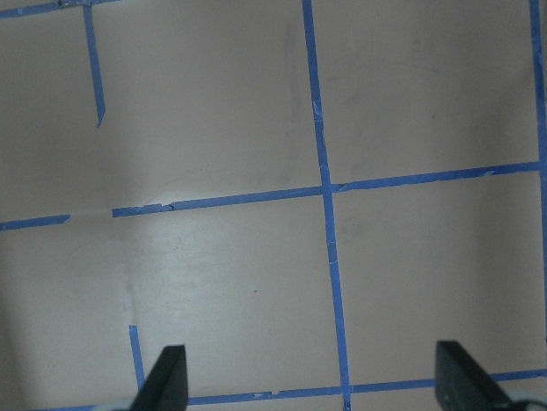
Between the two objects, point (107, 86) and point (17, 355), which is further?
point (17, 355)

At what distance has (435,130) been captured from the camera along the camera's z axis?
0.446m

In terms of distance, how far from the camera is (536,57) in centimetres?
43.1

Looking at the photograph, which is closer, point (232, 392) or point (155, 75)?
point (155, 75)

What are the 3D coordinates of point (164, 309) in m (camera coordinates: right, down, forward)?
(-0.130, 0.124, 0.489)

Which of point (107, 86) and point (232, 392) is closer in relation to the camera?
point (107, 86)

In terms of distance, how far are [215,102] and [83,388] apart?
38.4cm

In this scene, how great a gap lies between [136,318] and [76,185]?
0.564 feet

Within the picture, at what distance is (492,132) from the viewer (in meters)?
0.443

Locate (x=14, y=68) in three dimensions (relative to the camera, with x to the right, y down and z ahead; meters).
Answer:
(-0.296, -0.157, 0.468)

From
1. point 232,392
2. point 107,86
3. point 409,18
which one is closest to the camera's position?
point 409,18

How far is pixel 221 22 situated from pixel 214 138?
0.126 metres

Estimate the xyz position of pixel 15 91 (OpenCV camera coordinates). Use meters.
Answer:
(-0.297, -0.132, 0.471)

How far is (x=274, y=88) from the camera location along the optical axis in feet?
1.483

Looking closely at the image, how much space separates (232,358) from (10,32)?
455 mm

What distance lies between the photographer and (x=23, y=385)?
512 millimetres

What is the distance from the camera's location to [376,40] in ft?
1.442

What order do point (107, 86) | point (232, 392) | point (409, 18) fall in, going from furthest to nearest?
point (232, 392) > point (107, 86) > point (409, 18)

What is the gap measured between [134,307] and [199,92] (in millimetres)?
264

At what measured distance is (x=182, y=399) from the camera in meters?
0.139

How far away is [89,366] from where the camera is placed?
503 millimetres

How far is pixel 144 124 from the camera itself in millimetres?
466

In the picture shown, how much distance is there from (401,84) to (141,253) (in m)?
0.352
